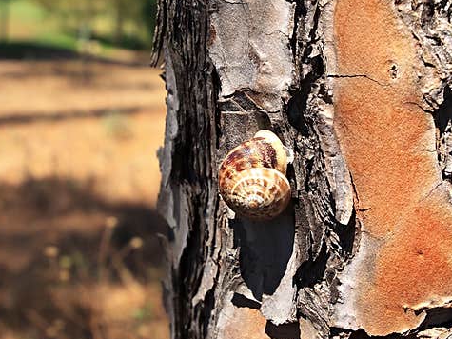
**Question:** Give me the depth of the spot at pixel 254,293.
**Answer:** Around 18.3 inches.

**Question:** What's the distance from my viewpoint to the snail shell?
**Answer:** The snail shell sits about 16.6 inches away.

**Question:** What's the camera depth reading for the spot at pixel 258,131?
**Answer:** 17.2 inches.

